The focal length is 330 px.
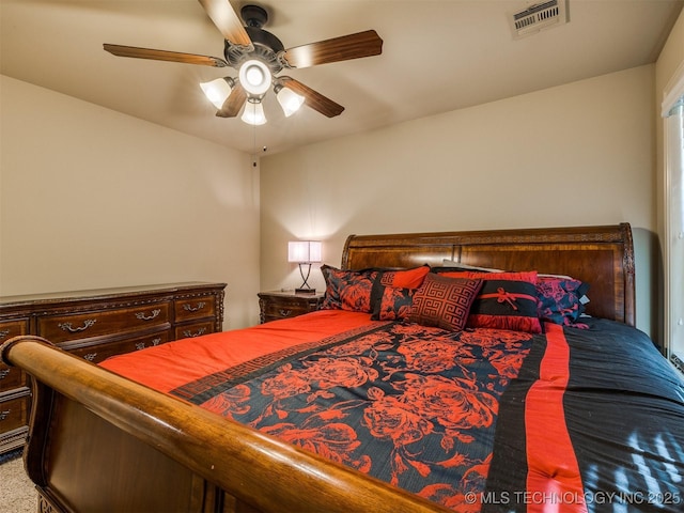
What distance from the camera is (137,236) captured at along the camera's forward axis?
10.5 ft

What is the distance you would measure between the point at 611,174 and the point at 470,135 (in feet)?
3.62

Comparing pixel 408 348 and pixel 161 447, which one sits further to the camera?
pixel 408 348

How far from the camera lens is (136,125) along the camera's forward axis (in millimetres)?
3154

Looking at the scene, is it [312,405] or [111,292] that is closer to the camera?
[312,405]

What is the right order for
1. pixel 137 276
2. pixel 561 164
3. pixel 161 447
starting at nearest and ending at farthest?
1. pixel 161 447
2. pixel 561 164
3. pixel 137 276

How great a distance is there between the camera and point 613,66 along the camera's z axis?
7.70 feet

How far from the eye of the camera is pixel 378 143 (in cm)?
345

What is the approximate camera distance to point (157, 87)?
2.59 metres

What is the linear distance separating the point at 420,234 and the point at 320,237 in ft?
4.19

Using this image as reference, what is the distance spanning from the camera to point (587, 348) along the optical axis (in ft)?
4.98

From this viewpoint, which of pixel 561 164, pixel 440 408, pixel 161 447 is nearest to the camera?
pixel 161 447

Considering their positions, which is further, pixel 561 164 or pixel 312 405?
pixel 561 164

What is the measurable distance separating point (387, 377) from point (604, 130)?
102 inches

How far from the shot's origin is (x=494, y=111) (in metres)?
2.85

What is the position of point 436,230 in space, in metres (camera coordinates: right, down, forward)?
(0.90, -0.25, 3.13)

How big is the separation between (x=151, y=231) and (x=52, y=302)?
1.26 m

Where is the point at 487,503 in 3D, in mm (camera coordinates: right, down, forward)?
(260, 441, 584)

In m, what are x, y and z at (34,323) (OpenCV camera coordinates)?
(-1.99, 0.43, 2.13)

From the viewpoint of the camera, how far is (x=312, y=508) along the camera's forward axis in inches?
15.5

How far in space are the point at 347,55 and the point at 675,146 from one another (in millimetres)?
2001

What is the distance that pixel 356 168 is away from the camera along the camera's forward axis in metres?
3.59

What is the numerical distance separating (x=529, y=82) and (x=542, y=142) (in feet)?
1.55
